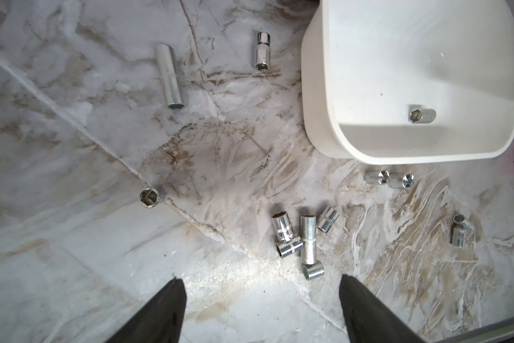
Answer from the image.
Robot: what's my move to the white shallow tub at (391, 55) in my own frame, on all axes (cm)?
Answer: Right 16.1 centimeters; up 10.7 centimeters; forward 22.0 centimeters
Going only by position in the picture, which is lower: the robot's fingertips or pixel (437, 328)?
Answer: Pixel (437, 328)
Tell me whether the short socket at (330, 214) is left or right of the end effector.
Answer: Right
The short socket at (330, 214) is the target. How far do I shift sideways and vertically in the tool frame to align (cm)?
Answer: Right 7.3 centimeters; down 4.1 centimeters
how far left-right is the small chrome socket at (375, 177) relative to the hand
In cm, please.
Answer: Right 13.3 centimeters
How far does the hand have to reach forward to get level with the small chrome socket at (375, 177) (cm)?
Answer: 14.0 centimeters
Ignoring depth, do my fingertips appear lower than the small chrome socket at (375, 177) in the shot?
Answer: Yes
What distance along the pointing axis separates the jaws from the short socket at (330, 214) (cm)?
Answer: 10.9 centimeters
